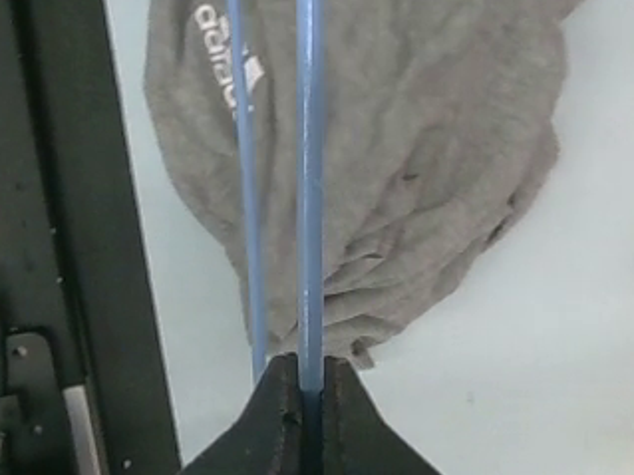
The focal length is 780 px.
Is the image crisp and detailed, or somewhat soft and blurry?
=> Somewhat soft and blurry.
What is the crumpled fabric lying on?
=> It is lying on a plain white surface.
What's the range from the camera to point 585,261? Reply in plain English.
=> 44.0 centimetres, roughly.
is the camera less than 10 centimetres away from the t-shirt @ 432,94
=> No
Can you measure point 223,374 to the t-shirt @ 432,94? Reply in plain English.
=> Roughly 18.4 centimetres.
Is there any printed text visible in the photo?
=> Yes, there is.
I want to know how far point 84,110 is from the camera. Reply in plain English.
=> Its depth is about 38.4 centimetres.
